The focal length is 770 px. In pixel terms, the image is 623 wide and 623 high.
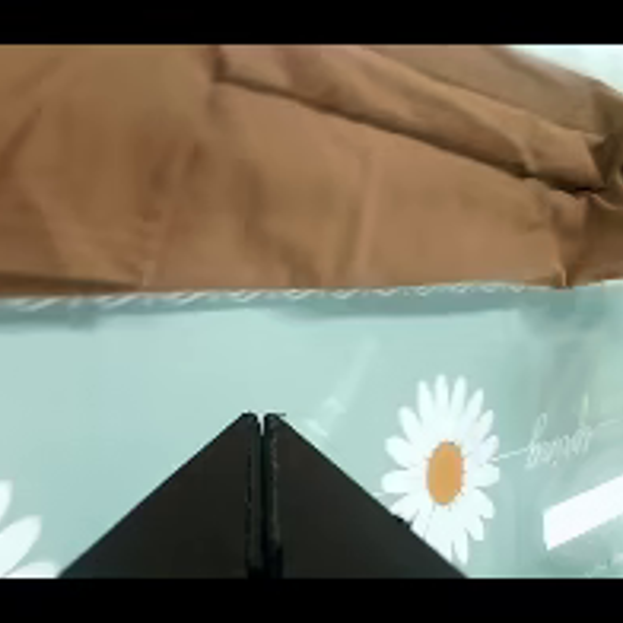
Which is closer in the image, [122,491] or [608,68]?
[122,491]

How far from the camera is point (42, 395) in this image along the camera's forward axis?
285 millimetres

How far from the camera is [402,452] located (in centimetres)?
43.5

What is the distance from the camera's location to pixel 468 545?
0.48 m

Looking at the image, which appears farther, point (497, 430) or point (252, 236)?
point (497, 430)

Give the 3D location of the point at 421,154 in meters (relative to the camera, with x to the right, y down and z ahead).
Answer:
(0.064, -0.092, 0.452)

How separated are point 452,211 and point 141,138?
0.722 feet

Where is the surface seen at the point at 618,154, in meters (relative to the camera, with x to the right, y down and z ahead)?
(0.228, -0.117, 0.583)

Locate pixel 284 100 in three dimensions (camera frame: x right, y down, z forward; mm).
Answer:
(-13, -104, 377)

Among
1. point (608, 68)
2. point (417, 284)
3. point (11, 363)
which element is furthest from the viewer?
point (608, 68)

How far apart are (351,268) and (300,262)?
37 millimetres

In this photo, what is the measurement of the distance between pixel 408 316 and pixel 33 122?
0.24 meters

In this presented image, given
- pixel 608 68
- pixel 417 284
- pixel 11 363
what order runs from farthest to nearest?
pixel 608 68
pixel 417 284
pixel 11 363

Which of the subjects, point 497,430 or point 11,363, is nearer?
point 11,363

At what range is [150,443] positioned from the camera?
319 millimetres

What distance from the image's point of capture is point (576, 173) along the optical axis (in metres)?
0.57

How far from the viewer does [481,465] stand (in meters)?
0.49

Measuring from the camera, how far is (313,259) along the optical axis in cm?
38.8

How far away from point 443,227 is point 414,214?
0.03 meters

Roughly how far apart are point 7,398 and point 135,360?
0.06 metres

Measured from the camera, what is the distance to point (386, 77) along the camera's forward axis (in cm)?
43.1

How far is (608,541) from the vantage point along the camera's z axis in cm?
60.7

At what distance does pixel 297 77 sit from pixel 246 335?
5.21 inches
